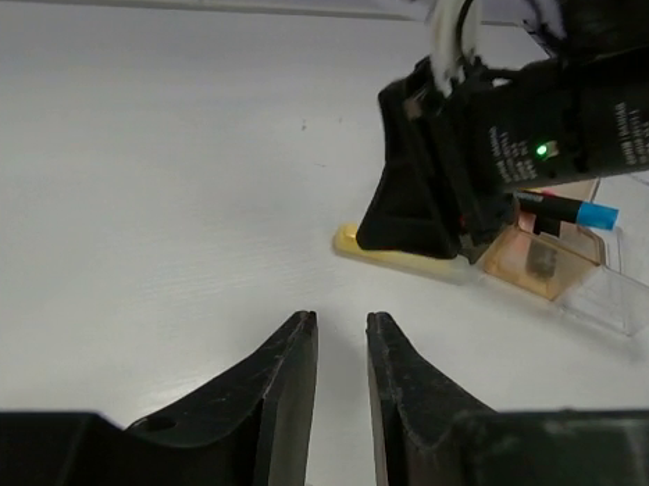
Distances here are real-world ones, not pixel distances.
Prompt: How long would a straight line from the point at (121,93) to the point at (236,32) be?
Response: Roughly 6.7 inches.

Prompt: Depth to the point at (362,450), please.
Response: Roughly 13.5 inches.

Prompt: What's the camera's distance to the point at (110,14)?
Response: Roughly 22.1 inches.

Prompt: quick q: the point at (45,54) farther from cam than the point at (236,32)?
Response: Nope.

